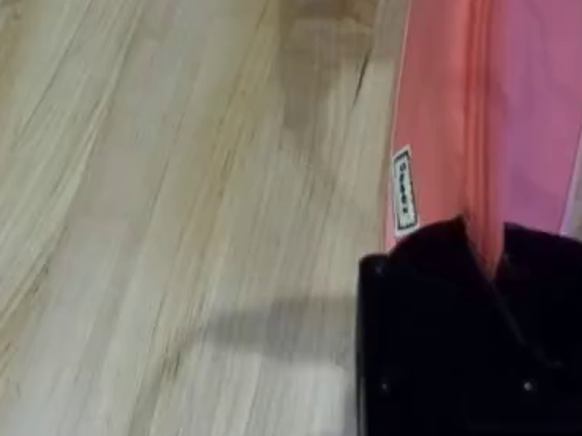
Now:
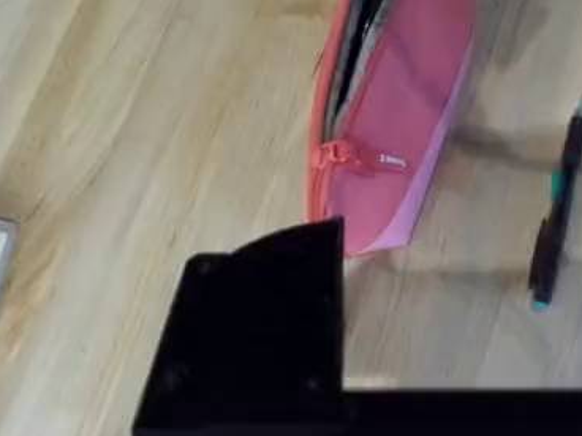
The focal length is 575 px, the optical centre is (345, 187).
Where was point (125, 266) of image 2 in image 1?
[103, 418]
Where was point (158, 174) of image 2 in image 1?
[140, 266]
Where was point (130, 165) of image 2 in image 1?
[93, 256]
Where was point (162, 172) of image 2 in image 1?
[145, 263]
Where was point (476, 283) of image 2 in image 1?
out of view
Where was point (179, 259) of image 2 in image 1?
[190, 397]
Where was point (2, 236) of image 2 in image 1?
out of view
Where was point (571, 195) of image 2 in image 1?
out of view
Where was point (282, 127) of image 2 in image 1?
[322, 175]
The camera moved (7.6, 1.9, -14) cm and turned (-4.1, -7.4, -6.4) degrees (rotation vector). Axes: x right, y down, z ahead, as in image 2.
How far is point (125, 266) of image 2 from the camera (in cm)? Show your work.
Match in image 1: (103, 418)
Lens distortion: small
Corrected for the turn = (103, 418) rotated by (4.1, 7.4, 6.4) degrees = (171, 340)
Disparity in y = 340 - 266 = 74 px
Pixels from centre = 340 - 187 = 153 px
Depth = (focal length × move down - pixels from centre × move ahead) / disparity = (575 × 1.9 - 153 × (-14)) / 74 = (1092.5 - (-2142)) / 74 = 3234.5 / 74 = 43.7 cm
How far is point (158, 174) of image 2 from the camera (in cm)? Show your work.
Match in image 1: (140, 266)
Lens distortion: small
Corrected for the turn = (140, 266) rotated by (4.1, 7.4, 6.4) degrees = (216, 204)
Disparity in x = 216 - 158 = 58 px
Pixels from centre = 216 - 345 = -129 px
Depth = (focal length × move right - pixels from centre × move ahead) / disparity = (575 × 7.6 - (-129) × (-14)) / 58 = (4370 - 1806) / 58 = 2564 / 58 = 44.2 cm
